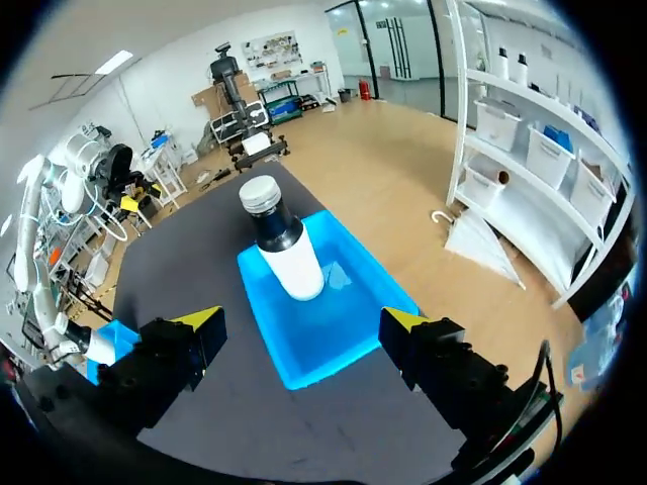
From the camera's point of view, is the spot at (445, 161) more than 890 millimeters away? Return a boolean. true
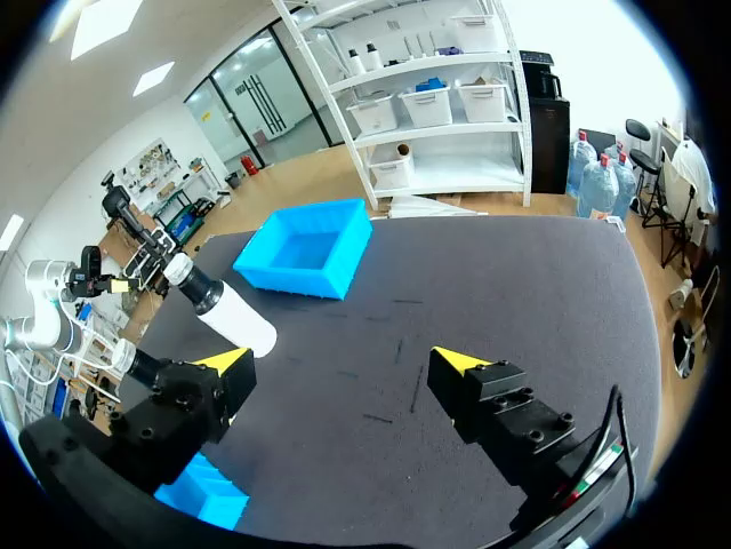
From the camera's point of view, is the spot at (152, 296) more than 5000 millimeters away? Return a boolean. false
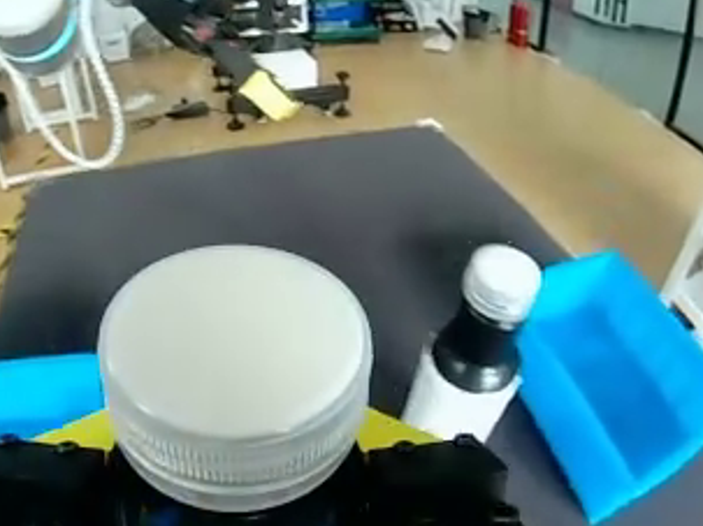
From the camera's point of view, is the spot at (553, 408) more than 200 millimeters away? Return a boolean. true
